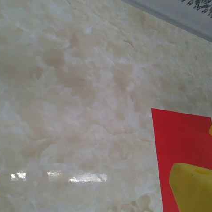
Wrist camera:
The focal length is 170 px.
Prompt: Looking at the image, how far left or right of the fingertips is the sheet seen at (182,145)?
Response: right 20 centimetres

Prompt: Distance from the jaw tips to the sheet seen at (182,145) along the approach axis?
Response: 21 centimetres

